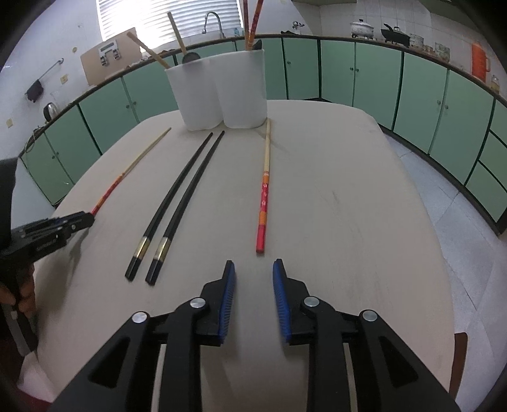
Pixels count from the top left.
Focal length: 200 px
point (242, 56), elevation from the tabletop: 11.4 centimetres
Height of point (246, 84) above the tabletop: 7.2 centimetres
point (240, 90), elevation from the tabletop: 6.4 centimetres
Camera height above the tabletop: 11.9 centimetres
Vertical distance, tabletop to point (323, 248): 0.0 centimetres
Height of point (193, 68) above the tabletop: 11.1 centimetres
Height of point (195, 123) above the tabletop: 1.5 centimetres
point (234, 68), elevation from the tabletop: 9.8 centimetres
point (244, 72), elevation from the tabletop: 9.0 centimetres
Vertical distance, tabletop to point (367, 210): 0.0 centimetres
